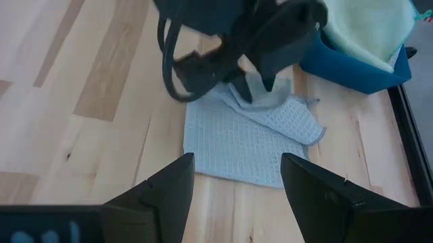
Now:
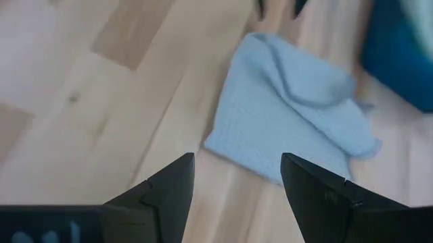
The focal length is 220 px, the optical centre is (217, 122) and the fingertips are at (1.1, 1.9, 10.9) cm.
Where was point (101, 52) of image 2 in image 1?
[83, 113]
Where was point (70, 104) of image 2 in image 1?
[66, 160]
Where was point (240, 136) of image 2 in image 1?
[209, 152]
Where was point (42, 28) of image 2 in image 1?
[31, 105]
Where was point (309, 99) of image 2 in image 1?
[260, 108]
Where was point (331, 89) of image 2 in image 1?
[278, 95]
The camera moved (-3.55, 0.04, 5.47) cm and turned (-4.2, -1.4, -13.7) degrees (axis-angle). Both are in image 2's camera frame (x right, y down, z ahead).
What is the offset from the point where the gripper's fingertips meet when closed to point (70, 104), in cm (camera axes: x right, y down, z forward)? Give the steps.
Match in image 1: (66, 160)
Lens distortion: small
Without the rotation = (66, 160) rotated by (4.2, 1.4, 13.7) degrees = (72, 108)
Parallax in y = 108 − 104 = 4 px, too small to triangulate
Depth ≈ 19.3 cm
Right of the camera = (x − centre x) × depth ÷ focal length = (70 − 217) × 19.3 ÷ 220 = -12.9 cm
Down from the camera = (y − centre y) × depth ÷ focal length = (104 − 122) × 19.3 ÷ 220 = -1.6 cm
From the fingertips = (right, down, depth) − fingertips = (-12.9, -1.6, 19.3) − (1.1, 1.9, 10.9) = (-14.0, -3.5, 8.4) cm
Between the fingers? no
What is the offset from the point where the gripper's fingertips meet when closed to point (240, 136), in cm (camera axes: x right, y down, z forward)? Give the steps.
Match in image 1: (209, 152)
Lens distortion: small
Without the rotation = (209, 152) rotated by (4.2, 1.4, 13.7) degrees = (209, 134)
Parallax in x = 209 − 240 = -31 px
Pixels from centre = 209 − 217 = -8 px
Depth = (focal length × move right − pixels from centre × move ahead) ÷ parallax = (220 × (-3.55) − (-8) × 5.47) ÷ (-31) = (-781 − (-43.76)) ÷ (-31) = -737.24 ÷ (-31) = 23.8 cm
Right of the camera = (x − centre x) × depth ÷ focal length = (240 − 217) × 23.8 ÷ 220 = 2.5 cm
Down from the camera = (y − centre y) × depth ÷ focal length = (136 − 122) × 23.8 ÷ 220 = 1.5 cm
From the fingertips = (right, down, depth) − fingertips = (2.5, 1.5, 23.8) − (1.1, 1.9, 10.9) = (1.4, -0.4, 12.9) cm
Between the fingers? no
